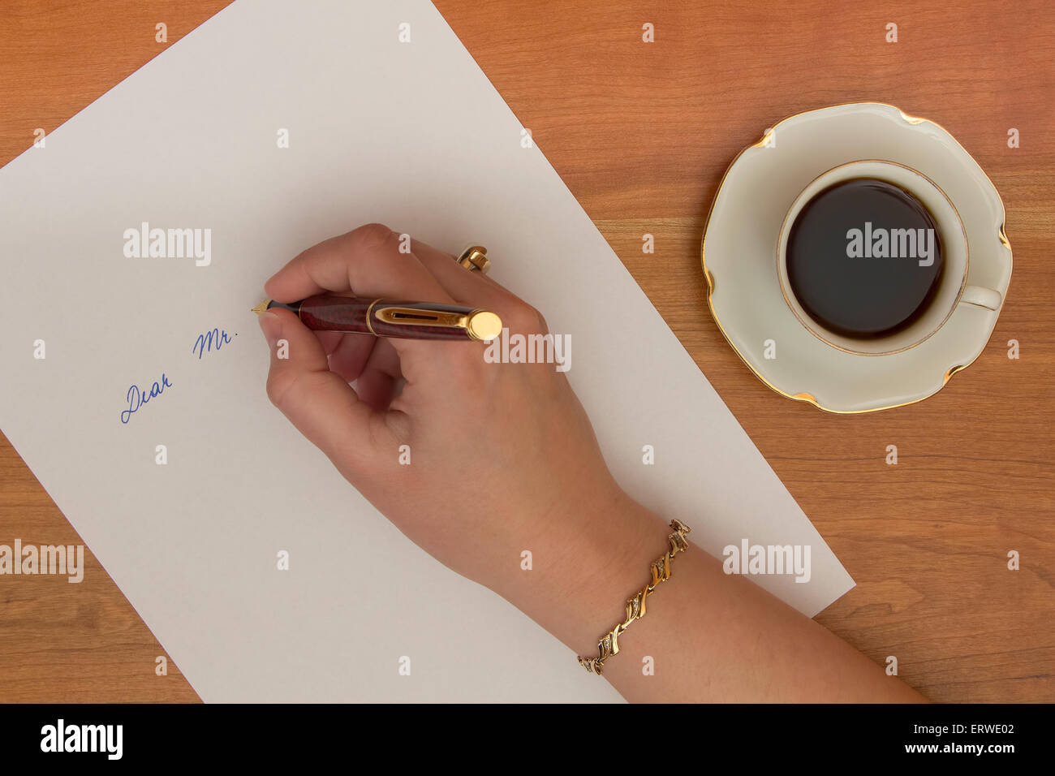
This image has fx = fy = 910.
Operator: The coffee cup at (876, 259): how wide? Tell me briefly.
Robot: Approximately 2.7 in.
Operator: Can you estimate how wide the pen clip at (422, 316) actually is? Tell me briefly.
Robot: Approximately 0.2 in.
Operator: Is the width of the fountain pen at (391, 316) above 0.85 in?
Robot: nope
Operator: Quick check: width of the white saucer at (758, 242)? Tell me briefly.
Robot: Somewhere near 4.4 in.
